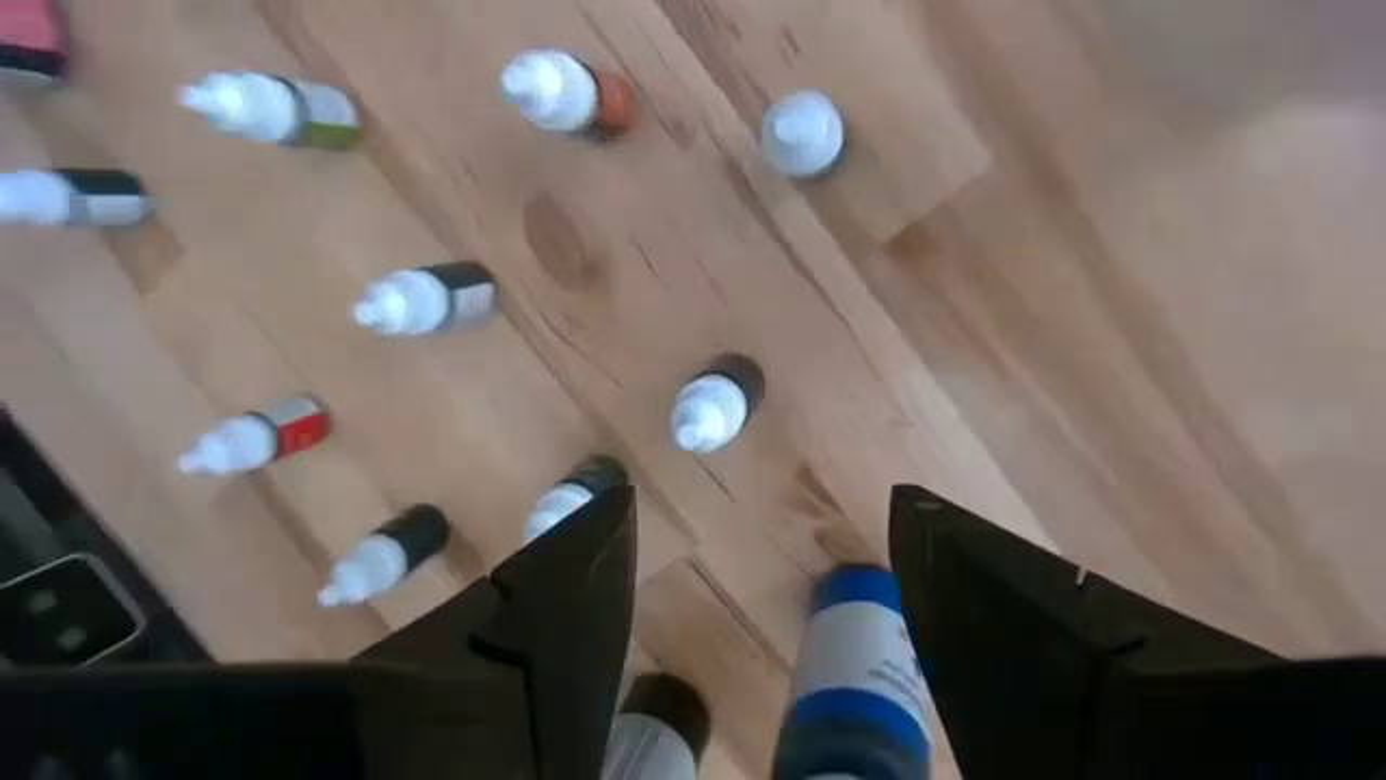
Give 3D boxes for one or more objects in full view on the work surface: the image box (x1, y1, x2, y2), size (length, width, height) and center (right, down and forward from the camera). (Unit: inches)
1. black and white bottle: [671, 353, 764, 455]; [0.7, 0.5, 1.7]; [0.3, 0.1, 7.3] in
2. small white dropper bottle: [180, 72, 359, 150]; [0.7, 0.6, 1.7]; [-4.4, -3.1, 7.9] in
3. black and white bottle: [353, 262, 496, 336]; [0.7, 0.5, 1.8]; [-2.9, -1.0, 7.9] in
4. black and white bottle: [318, 505, 450, 607]; [0.6, 0.5, 1.8]; [-3.9, 2.1, 9.1] in

